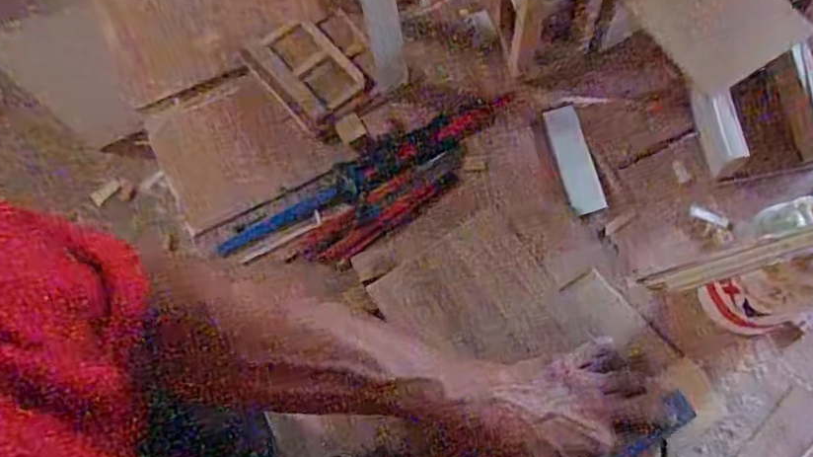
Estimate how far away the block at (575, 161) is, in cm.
58.4
